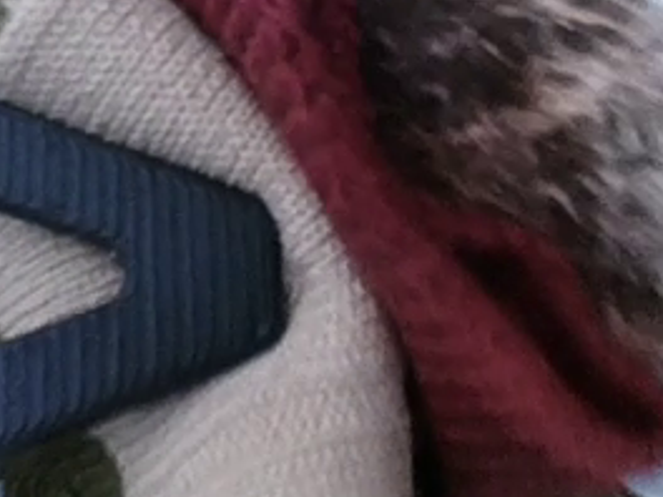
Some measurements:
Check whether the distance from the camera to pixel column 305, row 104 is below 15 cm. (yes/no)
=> yes
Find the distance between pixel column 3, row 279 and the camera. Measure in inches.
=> around 3.0 in
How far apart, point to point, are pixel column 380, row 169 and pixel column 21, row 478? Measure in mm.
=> around 47 mm
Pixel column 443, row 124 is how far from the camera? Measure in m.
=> around 0.075 m
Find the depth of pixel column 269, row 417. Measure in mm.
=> around 74 mm
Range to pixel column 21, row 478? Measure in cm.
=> around 8.2 cm
